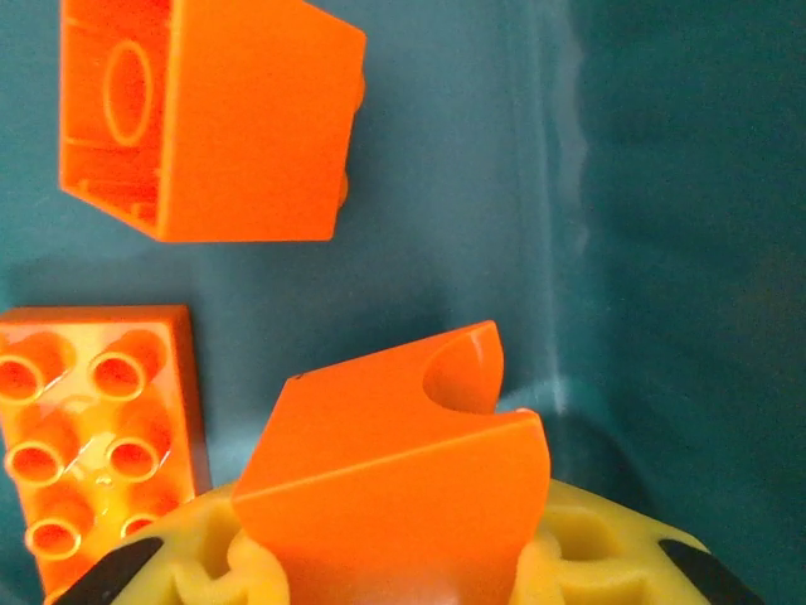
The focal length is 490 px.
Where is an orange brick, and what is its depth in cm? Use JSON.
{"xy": [102, 412], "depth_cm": 8.8}
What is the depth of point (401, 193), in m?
0.090
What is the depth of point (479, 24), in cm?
8.3
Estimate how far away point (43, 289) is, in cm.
8.8
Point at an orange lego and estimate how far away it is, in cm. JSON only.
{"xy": [208, 110], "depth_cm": 5.8}
